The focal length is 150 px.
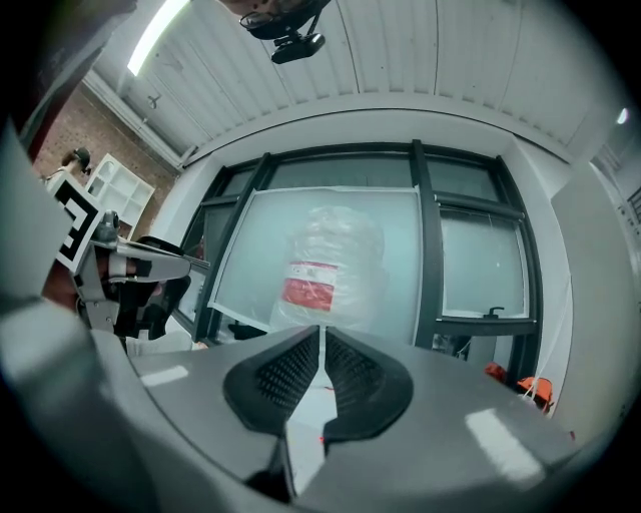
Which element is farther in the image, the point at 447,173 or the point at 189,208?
the point at 189,208

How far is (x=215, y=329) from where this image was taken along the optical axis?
1185 millimetres

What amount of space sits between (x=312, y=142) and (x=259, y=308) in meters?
1.720

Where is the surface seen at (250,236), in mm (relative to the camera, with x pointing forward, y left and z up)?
(1323, 664, 140)

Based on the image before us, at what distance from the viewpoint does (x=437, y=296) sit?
69.7 cm

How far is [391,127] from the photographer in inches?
43.13

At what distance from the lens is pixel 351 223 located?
1.118 feet

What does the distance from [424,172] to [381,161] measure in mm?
532

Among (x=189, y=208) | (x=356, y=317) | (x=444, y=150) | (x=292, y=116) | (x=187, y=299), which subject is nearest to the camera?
(x=356, y=317)

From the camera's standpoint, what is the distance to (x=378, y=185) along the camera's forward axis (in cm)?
126.6

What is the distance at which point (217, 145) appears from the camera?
5.540 feet

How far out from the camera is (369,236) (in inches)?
13.63

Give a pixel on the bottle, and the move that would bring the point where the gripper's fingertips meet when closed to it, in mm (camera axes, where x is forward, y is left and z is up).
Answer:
(326, 270), offset (216, -15, 14)

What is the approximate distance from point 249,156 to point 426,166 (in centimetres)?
208.0

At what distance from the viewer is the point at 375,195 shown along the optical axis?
44.22 inches

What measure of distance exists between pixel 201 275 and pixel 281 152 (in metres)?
1.741

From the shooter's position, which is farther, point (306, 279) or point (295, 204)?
point (295, 204)

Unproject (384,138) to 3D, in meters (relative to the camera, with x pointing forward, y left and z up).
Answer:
(1.226, -0.606, 1.115)
